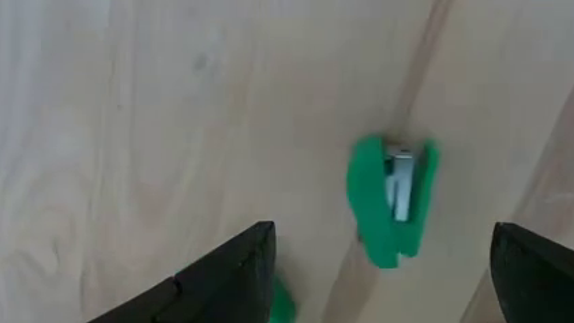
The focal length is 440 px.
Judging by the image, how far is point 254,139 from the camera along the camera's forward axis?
0.479 ft

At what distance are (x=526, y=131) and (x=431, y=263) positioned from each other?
54 millimetres

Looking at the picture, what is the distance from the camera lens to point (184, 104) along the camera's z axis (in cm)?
14.7

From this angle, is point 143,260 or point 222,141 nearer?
point 222,141

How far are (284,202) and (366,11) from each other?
6.7 cm

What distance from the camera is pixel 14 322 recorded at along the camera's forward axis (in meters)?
0.20

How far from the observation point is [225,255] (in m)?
0.09

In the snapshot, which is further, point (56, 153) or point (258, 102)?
point (56, 153)

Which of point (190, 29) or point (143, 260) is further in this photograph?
point (143, 260)

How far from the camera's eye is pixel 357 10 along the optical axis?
125 millimetres

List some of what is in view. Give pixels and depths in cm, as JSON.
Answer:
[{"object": "small green staple remover", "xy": [391, 198], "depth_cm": 13.1}, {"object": "wooden worktop", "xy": [104, 71], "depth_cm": 14.9}]

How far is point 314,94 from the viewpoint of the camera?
0.448ft

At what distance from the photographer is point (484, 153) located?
0.429 ft

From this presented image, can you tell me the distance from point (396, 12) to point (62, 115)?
11.6 cm

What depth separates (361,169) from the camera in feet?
0.43

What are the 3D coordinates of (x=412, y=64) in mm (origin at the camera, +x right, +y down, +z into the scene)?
(37, -29, 127)

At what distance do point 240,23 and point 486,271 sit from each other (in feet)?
0.37

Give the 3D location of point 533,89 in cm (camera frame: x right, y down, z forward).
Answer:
(7.2, -2.1, 12.1)
